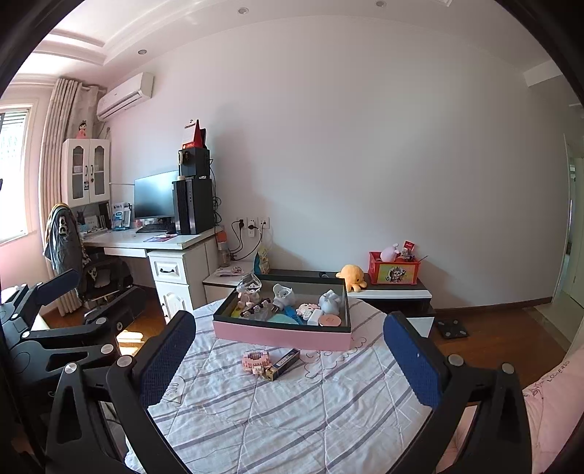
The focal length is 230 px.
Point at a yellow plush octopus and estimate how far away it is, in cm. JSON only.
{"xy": [351, 274], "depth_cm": 130.3}
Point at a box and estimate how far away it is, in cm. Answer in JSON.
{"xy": [262, 333], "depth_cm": 41.4}
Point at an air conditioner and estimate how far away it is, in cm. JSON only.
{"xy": [134, 91], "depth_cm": 132.4}
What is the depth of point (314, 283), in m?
0.614
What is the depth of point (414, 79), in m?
1.126
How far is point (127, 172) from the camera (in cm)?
172.4
